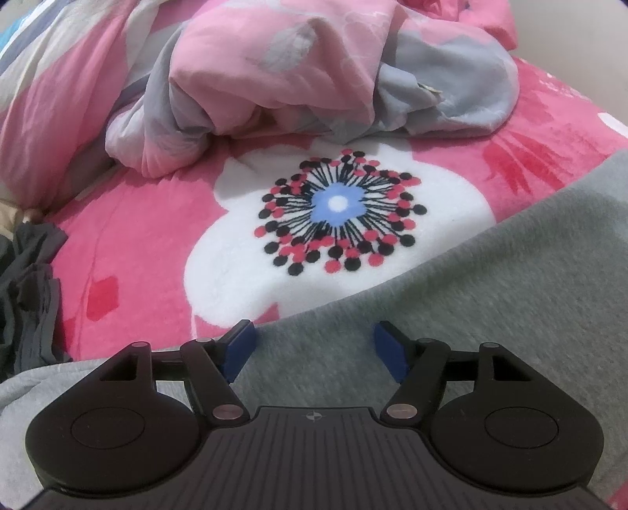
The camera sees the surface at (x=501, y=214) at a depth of 18 centimeters.
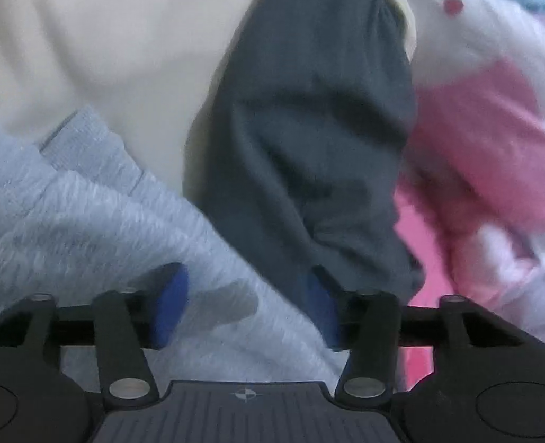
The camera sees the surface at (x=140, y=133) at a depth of 19 centimeters.
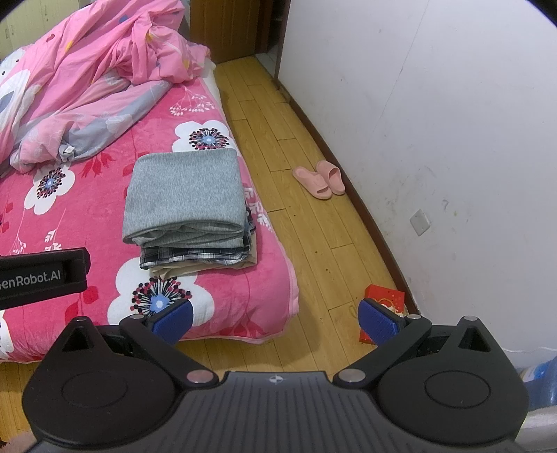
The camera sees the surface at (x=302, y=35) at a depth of 123 centimeters.
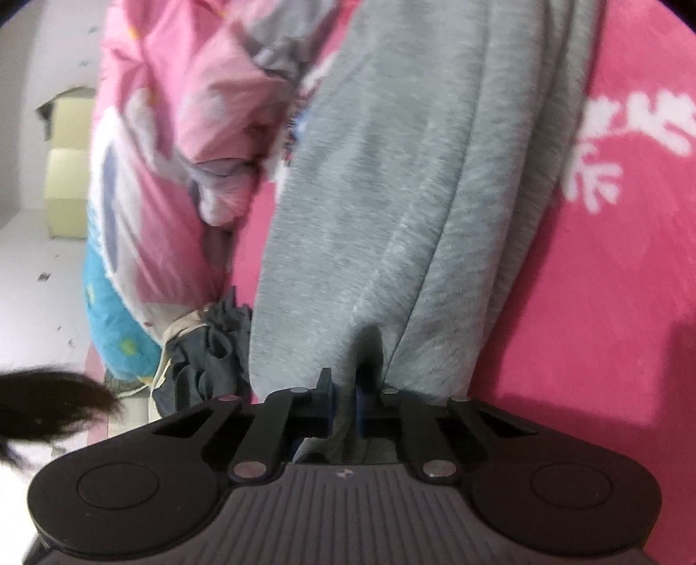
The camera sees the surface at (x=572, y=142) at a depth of 9 centimeters.
